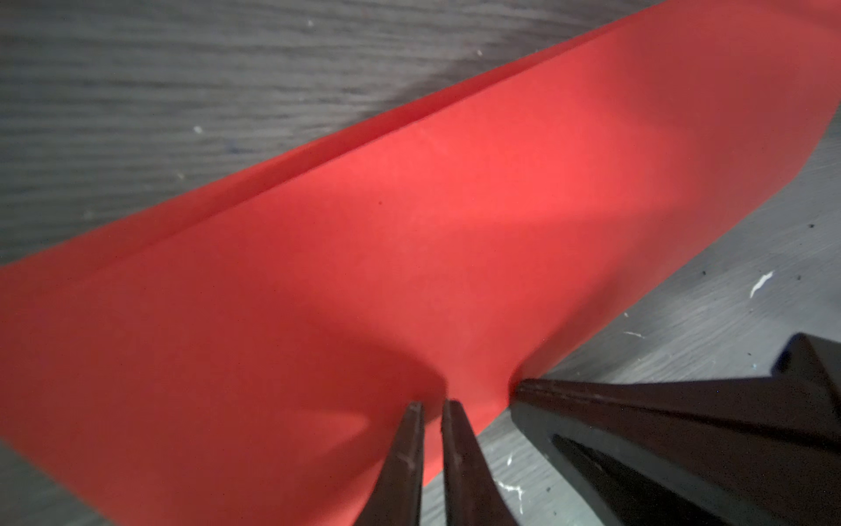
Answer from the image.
Q1. Tell the distance of the fingers tips to the red paper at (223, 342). Report lengths in m. Leave out the unit.
A1. 0.063

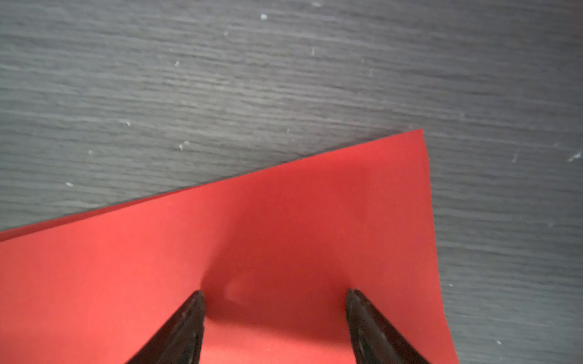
Q2. Tell the distance of the fingers tips to the red paper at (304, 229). Report lengths in m. Leave out the unit.
A2. 0.034

